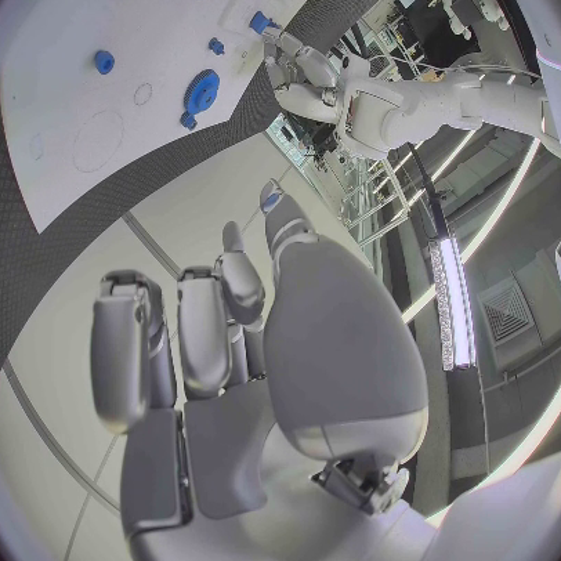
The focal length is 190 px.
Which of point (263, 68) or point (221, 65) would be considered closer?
point (221, 65)

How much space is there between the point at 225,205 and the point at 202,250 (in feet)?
0.859

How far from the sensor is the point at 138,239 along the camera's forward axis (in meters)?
0.904

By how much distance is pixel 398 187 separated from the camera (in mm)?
1094

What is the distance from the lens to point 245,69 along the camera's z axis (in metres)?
0.248

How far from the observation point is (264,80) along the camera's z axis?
0.341 metres

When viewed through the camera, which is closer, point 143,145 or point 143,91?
point 143,91

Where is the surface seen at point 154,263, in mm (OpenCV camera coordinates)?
(-745, -73, 947)

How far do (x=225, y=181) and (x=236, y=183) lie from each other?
0.224 ft

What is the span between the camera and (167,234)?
38.36 inches

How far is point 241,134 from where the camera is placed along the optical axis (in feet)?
1.722

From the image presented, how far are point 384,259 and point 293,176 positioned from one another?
2182mm

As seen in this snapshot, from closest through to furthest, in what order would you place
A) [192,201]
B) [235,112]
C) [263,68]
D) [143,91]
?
1. [143,91]
2. [263,68]
3. [235,112]
4. [192,201]

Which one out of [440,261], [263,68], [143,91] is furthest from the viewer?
[440,261]

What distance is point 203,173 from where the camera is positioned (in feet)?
3.237

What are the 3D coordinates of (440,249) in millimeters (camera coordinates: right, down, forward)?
(548, -77, 496)

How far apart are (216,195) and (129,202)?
0.838 meters

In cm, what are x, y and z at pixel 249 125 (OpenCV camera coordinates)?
(-10.1, -40.3, 51.6)

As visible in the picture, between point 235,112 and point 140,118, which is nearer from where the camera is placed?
point 140,118

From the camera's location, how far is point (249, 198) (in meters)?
1.092

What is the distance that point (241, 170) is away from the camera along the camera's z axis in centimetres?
105.0

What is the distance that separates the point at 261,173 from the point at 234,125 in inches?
27.74

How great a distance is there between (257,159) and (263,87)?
74.3cm
